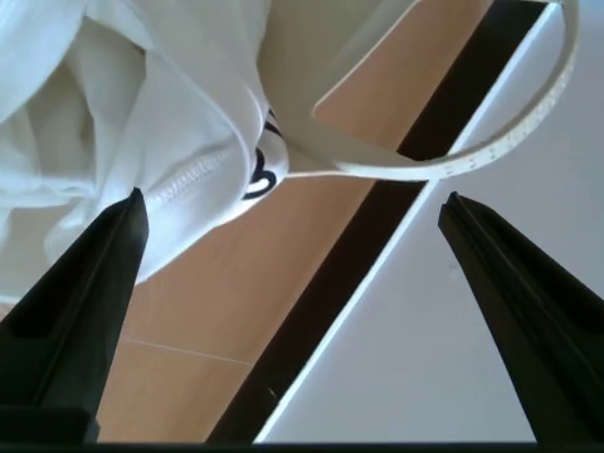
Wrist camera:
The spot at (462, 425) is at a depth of 54.8 cm.
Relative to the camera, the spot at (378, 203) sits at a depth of 73.9 cm.
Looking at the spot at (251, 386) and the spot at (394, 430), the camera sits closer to the spot at (394, 430).
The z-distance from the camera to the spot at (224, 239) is 58.8 cm.
